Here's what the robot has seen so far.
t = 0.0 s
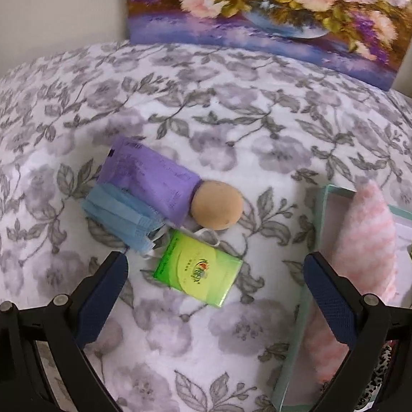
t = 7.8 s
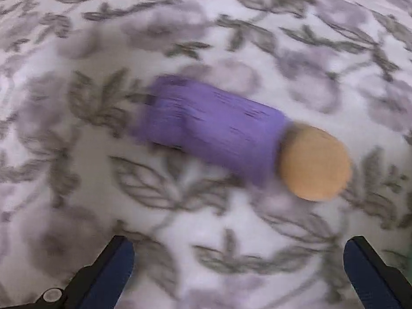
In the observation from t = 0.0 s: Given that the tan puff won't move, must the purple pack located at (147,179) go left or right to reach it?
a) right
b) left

a

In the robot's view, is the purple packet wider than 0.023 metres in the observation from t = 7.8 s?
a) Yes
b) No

a

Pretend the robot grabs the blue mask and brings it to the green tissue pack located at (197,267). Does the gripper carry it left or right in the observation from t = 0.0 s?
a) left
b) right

b

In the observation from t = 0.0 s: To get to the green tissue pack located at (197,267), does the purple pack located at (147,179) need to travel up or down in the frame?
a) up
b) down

b

